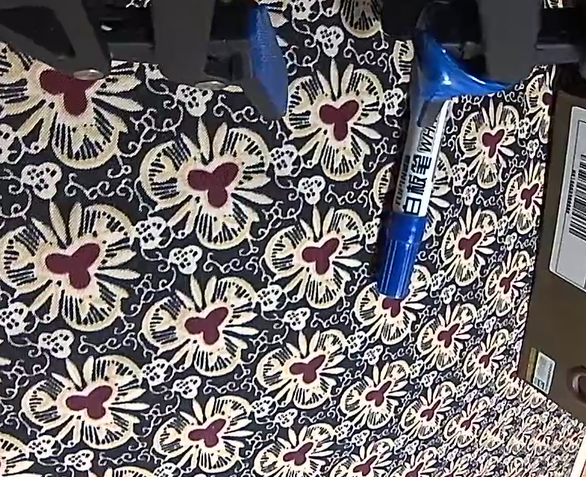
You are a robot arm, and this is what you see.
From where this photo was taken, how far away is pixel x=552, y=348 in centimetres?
31.1

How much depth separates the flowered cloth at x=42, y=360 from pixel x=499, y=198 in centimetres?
10.0

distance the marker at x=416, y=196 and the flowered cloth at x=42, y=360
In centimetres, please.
14.3

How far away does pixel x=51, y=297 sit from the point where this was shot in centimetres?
15.3

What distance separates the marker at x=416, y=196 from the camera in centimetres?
20.5

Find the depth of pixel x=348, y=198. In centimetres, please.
20.4

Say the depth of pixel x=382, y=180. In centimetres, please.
21.0

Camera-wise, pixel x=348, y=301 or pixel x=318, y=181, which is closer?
pixel x=318, y=181

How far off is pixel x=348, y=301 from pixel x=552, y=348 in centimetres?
16.6

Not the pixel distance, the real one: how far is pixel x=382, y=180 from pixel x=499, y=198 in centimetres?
8.1

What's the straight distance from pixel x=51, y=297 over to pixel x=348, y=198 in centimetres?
10.9

